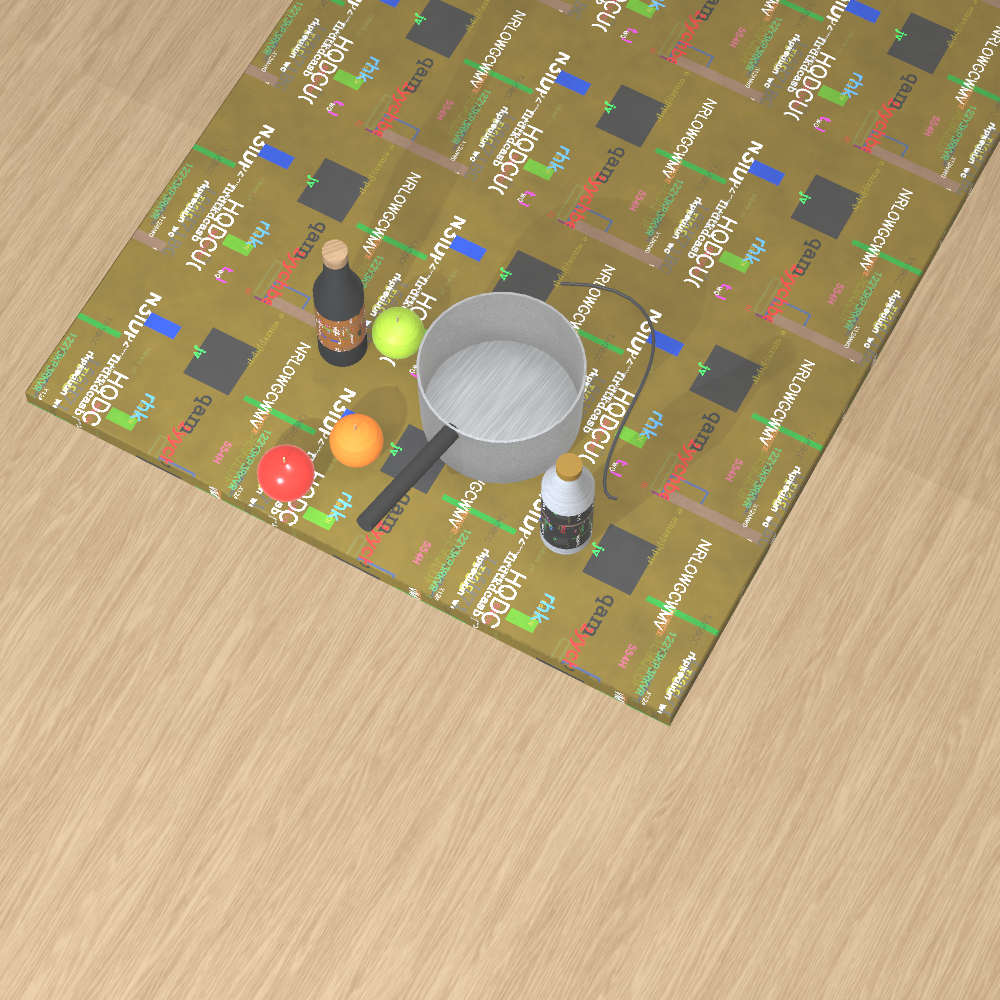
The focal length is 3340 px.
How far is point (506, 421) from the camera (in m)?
4.01
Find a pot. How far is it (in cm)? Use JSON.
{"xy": [494, 393], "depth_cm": 402.2}
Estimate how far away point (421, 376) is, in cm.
396.1
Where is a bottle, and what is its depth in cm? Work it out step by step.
Location: (567, 505)
Edges: (541, 502), (593, 504)
Size in pixels = √((593 - 541)² + (504 - 502)²) = 52 px
Physical size ≈ 6.0 cm
Depth = focal length · physical size / size in pixels = 3340 · 6.0 / 52 = 385.4 cm
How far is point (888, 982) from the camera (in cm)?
462.4
